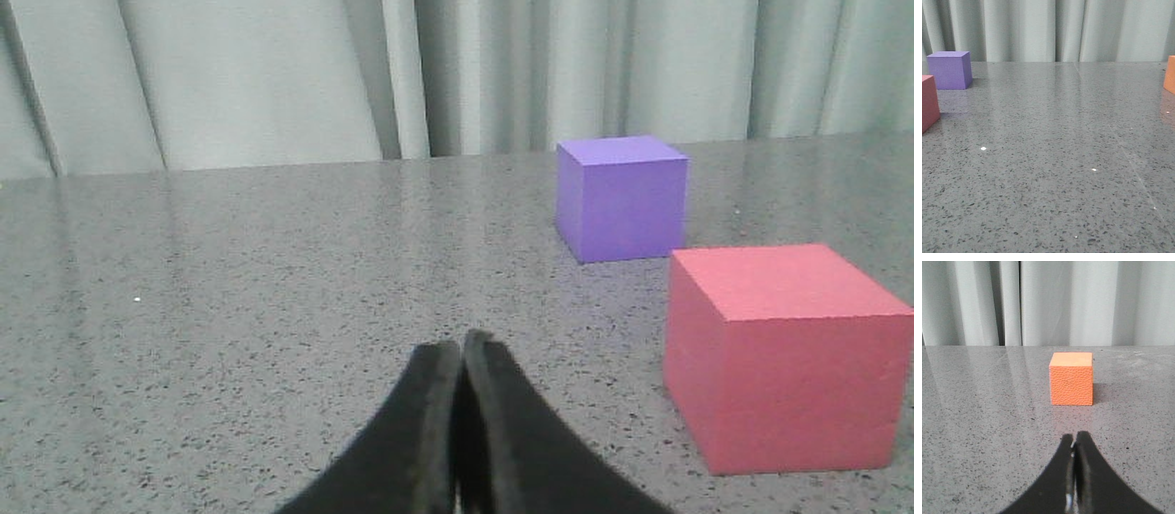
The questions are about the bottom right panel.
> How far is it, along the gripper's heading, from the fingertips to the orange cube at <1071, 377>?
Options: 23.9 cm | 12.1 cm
23.9 cm
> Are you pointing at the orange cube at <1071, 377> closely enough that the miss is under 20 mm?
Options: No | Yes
No
